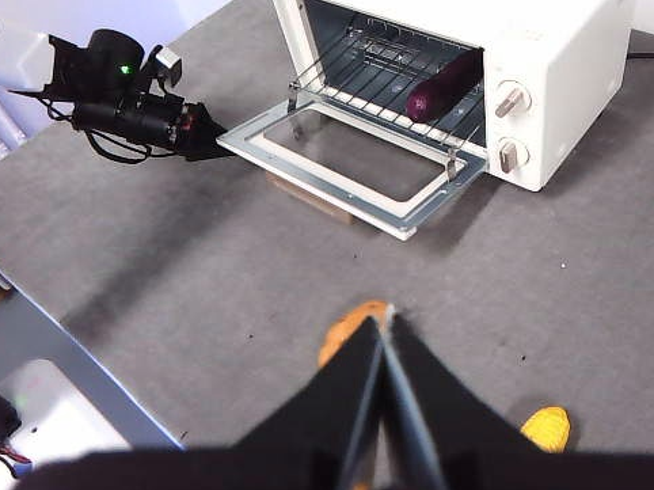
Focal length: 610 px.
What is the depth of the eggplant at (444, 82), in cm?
66.2
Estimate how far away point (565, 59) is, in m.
0.571
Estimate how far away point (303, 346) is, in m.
0.620
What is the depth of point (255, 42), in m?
0.979
